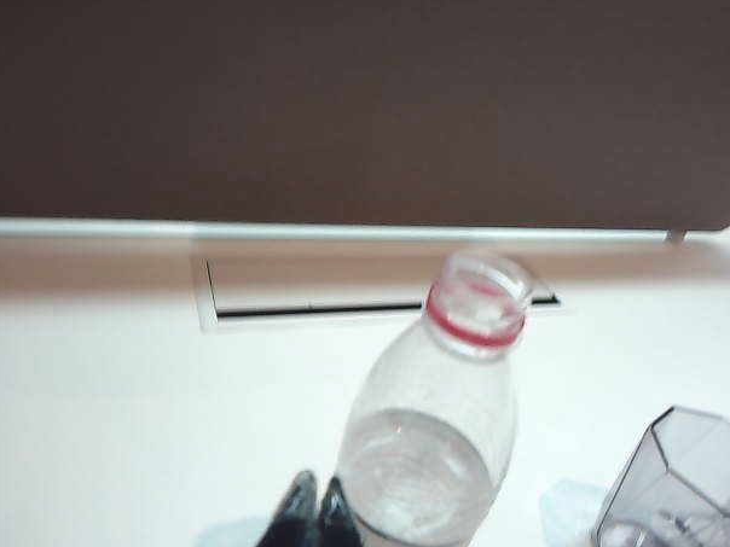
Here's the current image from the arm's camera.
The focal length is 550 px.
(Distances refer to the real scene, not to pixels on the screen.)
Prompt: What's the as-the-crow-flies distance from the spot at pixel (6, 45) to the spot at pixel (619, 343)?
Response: approx. 0.615 meters

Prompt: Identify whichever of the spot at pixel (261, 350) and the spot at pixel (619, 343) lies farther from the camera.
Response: the spot at pixel (619, 343)

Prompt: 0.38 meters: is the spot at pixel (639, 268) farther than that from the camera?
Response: yes

